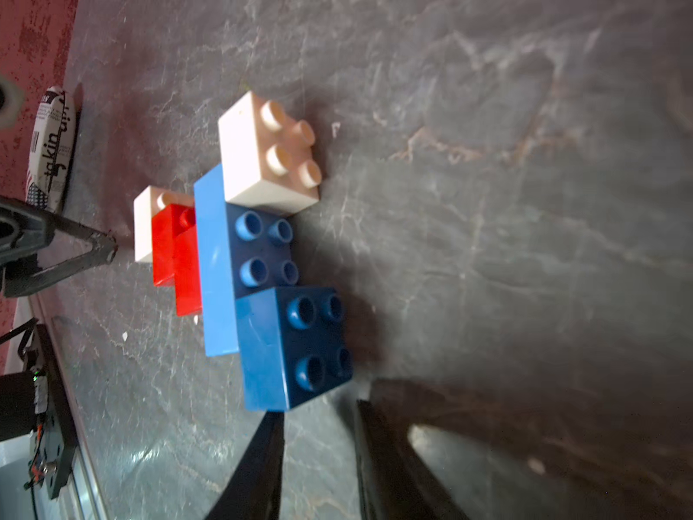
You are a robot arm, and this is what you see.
Operator: Would the white brick near (263, 152) be farther from the viewpoint than the red stem near (174, 252)?
Robot: no
Operator: Between the blue bar near (214, 261) and the small blue brick near (290, 347), how far is it? Tell me briefly.
Robot: About 4.2 cm.
Operator: How long would a straight line from the red stem near (174, 252) to pixel (346, 242) be? Tell me briefly.
Robot: Looks like 7.5 cm.
Operator: Let me know the depth of the blue bar near (214, 261). Answer in a sentence.
Robot: It's about 10.0 cm away.
Operator: How far is pixel (57, 177) located from the white brick near (263, 152)? Tell me briefly.
Robot: About 40.0 cm.
Operator: Is the small blue brick near (290, 347) farther from the camera than pixel (346, 242)?
Robot: no
